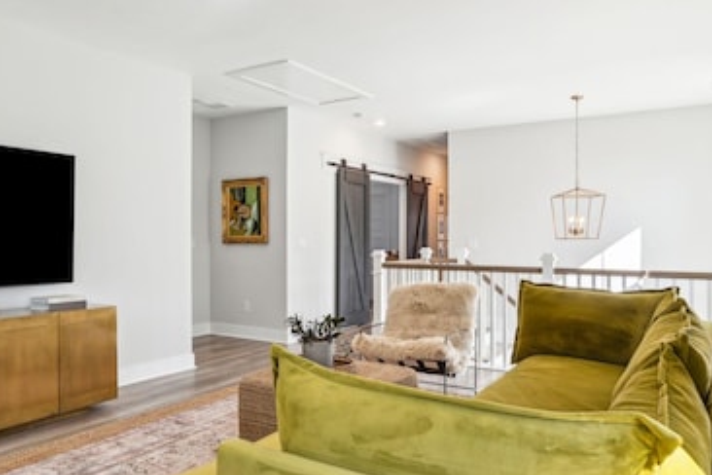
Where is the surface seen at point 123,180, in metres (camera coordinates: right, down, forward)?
(-1.81, -0.44, 4.43)

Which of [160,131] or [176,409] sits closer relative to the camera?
[176,409]

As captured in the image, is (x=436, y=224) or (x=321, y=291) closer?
(x=321, y=291)

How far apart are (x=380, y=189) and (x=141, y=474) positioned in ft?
20.0

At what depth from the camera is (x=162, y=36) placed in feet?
13.1

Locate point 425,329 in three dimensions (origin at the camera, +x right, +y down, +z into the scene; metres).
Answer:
(0.48, 0.67, 4.23)

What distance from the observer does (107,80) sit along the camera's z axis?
431cm

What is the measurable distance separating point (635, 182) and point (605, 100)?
3.96ft

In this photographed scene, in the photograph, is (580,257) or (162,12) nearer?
(162,12)

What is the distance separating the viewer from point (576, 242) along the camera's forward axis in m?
7.35

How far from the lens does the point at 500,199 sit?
767 cm

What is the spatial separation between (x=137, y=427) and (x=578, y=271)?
3328mm

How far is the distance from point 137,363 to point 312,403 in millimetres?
3780

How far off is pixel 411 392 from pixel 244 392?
1.85 metres

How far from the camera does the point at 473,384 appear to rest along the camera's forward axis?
15.2 feet

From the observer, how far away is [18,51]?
3701 millimetres

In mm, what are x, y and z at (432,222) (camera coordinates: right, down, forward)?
(1246, -232, 9808)

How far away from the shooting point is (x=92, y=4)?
3.45m

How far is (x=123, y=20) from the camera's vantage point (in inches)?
146

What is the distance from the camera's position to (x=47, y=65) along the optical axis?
3.88 meters

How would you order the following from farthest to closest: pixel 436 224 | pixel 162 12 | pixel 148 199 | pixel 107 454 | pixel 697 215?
pixel 436 224
pixel 697 215
pixel 148 199
pixel 162 12
pixel 107 454

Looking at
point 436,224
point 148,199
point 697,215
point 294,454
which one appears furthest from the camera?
point 436,224

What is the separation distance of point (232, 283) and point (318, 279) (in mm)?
996
